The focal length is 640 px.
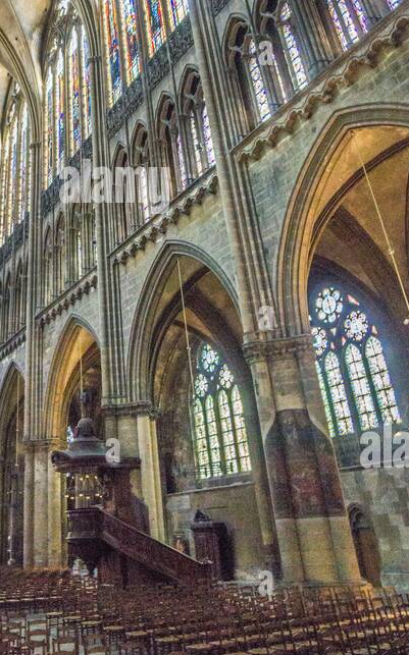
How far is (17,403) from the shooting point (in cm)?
2647

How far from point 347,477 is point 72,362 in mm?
9171

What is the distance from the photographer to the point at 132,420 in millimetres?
16251

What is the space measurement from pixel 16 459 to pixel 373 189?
18516 millimetres

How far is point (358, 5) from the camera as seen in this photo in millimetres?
11025

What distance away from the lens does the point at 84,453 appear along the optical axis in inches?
582

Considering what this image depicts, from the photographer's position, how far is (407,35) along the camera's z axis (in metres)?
9.83

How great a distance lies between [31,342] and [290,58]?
1386cm

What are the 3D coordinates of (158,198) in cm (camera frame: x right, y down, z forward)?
(-119, -336, 1591)

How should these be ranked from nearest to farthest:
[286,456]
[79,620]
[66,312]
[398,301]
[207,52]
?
1. [79,620]
2. [286,456]
3. [207,52]
4. [398,301]
5. [66,312]

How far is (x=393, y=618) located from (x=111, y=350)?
10.2 metres

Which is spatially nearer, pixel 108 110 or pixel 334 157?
pixel 334 157

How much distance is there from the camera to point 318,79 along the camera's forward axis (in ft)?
36.6

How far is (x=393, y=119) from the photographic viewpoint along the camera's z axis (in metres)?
10.1

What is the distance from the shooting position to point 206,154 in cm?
1480

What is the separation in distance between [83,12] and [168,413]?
14.2 meters

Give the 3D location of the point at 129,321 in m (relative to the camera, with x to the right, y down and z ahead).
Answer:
(-2.03, -0.24, 16.74)

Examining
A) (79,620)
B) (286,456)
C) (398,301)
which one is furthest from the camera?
(398,301)

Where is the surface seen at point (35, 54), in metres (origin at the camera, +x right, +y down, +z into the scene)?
(-7.09, -11.54, 24.71)

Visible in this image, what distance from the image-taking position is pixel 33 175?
23832mm

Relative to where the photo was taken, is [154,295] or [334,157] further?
[154,295]

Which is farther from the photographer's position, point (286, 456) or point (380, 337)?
point (380, 337)

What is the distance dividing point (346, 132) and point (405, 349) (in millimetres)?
7282
